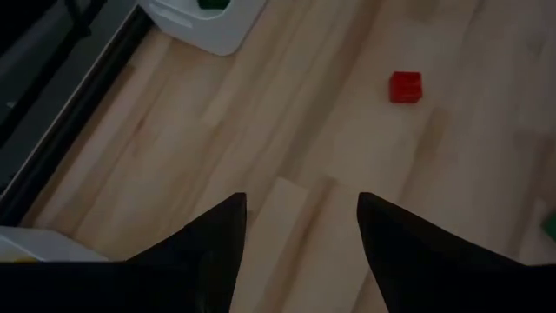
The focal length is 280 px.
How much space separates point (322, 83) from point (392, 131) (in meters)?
0.10

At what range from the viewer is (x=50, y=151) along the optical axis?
1.105ft

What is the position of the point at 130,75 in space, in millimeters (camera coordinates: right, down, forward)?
(-199, -111, 372)

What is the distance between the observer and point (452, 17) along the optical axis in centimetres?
37.2

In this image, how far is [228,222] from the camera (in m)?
0.08

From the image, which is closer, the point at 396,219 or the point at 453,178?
the point at 396,219

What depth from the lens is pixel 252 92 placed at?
1.178 ft

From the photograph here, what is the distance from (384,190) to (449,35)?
0.23 metres

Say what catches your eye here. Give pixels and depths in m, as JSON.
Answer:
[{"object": "small red brick", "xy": [406, 87], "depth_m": 0.331}]

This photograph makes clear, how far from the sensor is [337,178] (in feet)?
1.08

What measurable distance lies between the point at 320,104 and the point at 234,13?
0.14 m

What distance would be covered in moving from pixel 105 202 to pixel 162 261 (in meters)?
0.34

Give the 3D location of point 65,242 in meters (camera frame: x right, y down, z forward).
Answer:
(-0.243, 0.094, 0.315)

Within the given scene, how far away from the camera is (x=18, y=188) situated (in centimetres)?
32.7

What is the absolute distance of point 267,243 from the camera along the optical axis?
31.7 cm

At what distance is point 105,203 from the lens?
0.34m

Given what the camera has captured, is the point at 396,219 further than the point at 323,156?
No

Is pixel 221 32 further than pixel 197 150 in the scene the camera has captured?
No
